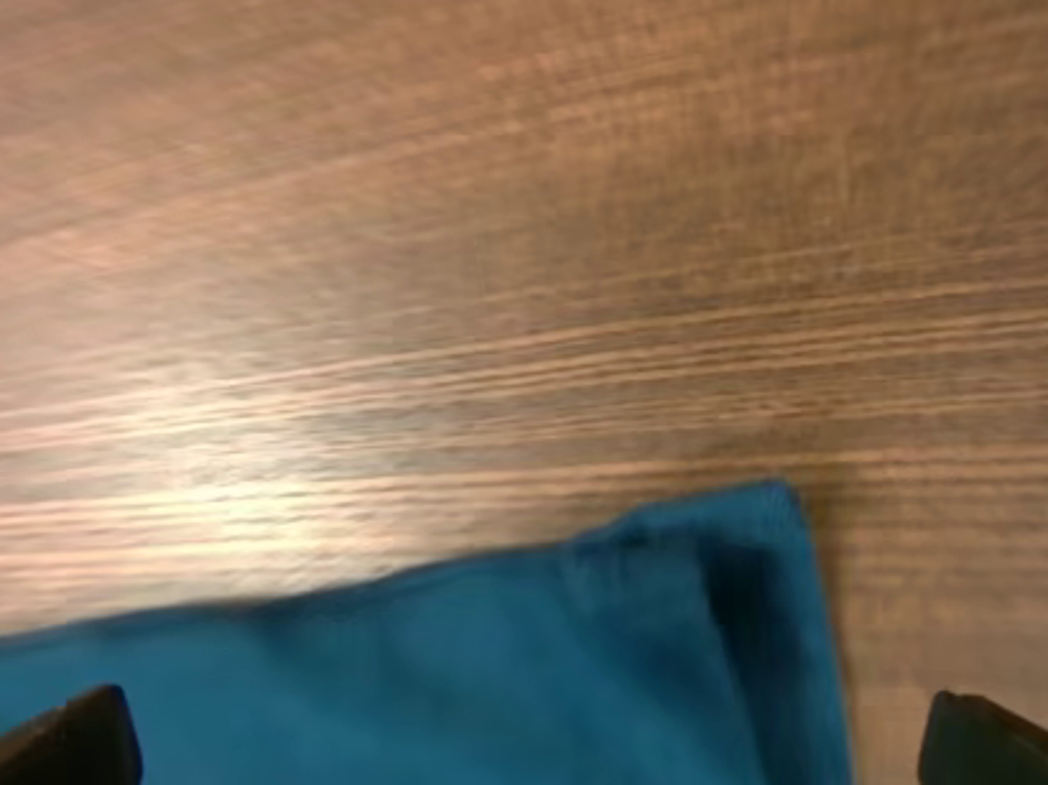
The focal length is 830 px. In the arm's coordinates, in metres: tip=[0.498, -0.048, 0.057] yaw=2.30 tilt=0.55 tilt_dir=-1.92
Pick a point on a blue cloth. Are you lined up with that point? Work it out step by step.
Blue cloth: at (541, 714)
Spot straight below the gripper: (644, 627)
Offset right in the picture ≈ -0.020 m
Offset up in the picture ≈ -0.018 m
Picture right, in the arm's axes = (cos(yaw), sin(yaw)) = (cos(2.30), sin(2.30)) = (-0.666, 0.746)
Picture up, in the arm's axes = (-sin(yaw), cos(yaw)) = (-0.746, -0.666)
Move = offset right × picture right + offset up × picture up = -0.020 × (-0.666, 0.746) + (-0.018) × (-0.746, -0.666) = (0.027, -0.003) m
Goal = tip + move = (0.498, -0.048) + (0.027, -0.003) = (0.525, -0.051) m
Length of the move = √(0.027² + (-0.003)²) = 0.027 m
Lined up (within 0.02 m)? 0.027 ≥ 0.02, so no
